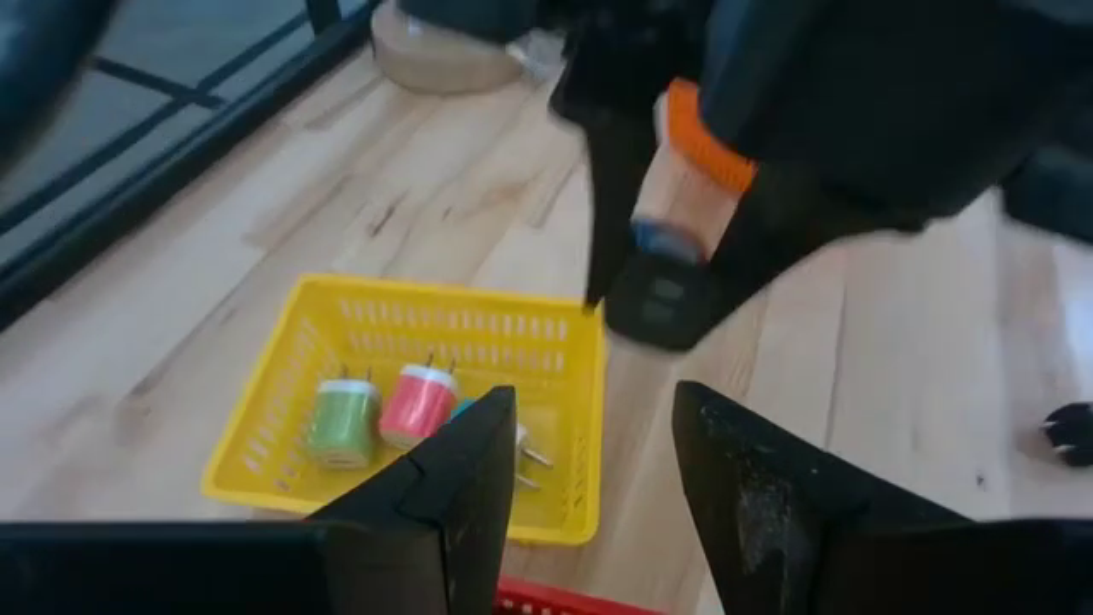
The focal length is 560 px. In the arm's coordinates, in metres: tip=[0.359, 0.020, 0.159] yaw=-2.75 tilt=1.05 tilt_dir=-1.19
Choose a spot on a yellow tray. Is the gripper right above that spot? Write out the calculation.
Yellow tray: at (292, 385)
Spot straight below the gripper: (563, 607)
Offset right in the picture ≈ -0.128 m
Offset up in the picture ≈ 0.084 m
Picture right, in the arm's axes = (cos(yaw), sin(yaw)) = (cos(-2.75), sin(-2.75)) = (-0.924, -0.382)
Picture up, in the arm's axes = (-sin(yaw), cos(yaw)) = (0.382, -0.924)
Move = offset right × picture right + offset up × picture up = -0.128 × (-0.924, -0.382) + 0.084 × (0.382, -0.924) = (0.150, -0.029) m
Goal = tip + move = (0.359, 0.020) + (0.150, -0.029) = (0.509, -0.009) m
Distance to move = √(0.150² + (-0.029)²) = 0.153 m
Lined up (within 0.02 m)? 0.153 ≥ 0.02, so no
